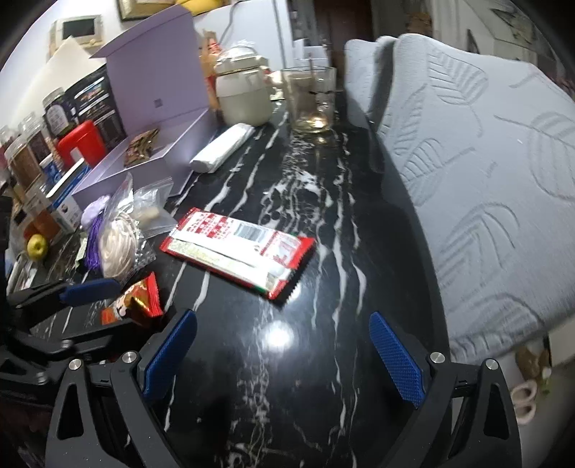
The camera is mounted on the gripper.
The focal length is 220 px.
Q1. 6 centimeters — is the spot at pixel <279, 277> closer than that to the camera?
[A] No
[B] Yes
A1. A

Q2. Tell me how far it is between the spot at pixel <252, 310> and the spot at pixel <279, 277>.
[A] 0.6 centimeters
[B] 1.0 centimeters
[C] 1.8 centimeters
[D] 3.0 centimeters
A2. D

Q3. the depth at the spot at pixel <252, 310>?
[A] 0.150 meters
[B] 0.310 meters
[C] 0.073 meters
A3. A

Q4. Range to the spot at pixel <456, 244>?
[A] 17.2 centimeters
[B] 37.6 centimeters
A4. A

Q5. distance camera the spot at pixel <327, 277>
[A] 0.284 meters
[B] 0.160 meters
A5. B

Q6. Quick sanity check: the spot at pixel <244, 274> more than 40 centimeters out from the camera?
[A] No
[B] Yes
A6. A

